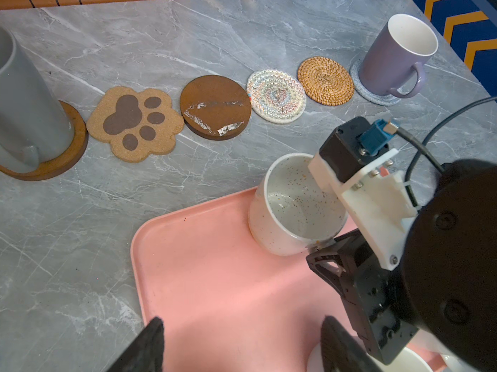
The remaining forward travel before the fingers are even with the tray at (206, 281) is 14.9 centimetres.
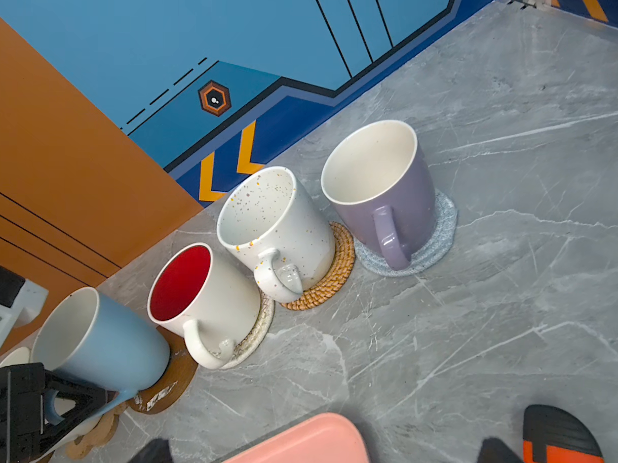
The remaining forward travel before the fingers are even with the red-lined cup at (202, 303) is 20.1 centimetres.
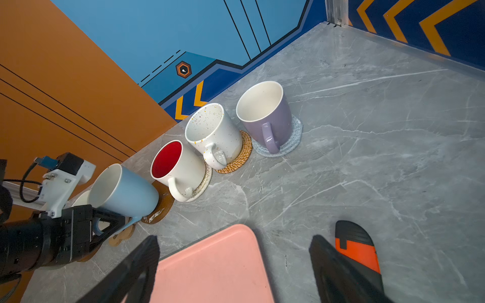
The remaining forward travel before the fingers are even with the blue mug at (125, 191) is 18.9 centimetres.
